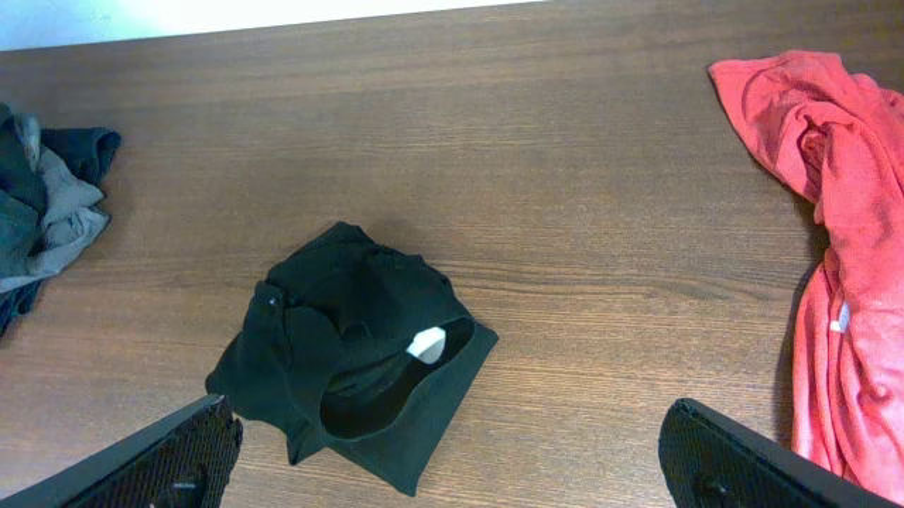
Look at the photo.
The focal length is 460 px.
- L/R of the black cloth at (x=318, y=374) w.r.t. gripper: left
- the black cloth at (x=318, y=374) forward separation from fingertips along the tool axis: 20.5 centimetres
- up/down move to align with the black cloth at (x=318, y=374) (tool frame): 15.7 centimetres down
